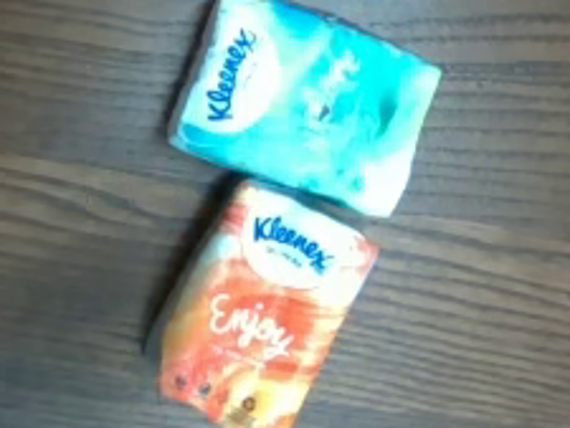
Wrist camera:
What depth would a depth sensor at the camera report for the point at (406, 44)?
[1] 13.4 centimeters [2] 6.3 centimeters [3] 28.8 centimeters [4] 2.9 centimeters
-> 3
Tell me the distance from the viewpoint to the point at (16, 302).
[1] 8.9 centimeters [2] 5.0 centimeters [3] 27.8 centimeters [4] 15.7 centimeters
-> 3
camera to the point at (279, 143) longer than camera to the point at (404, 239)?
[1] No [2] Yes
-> 1
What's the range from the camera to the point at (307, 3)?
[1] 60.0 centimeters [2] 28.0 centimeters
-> 2
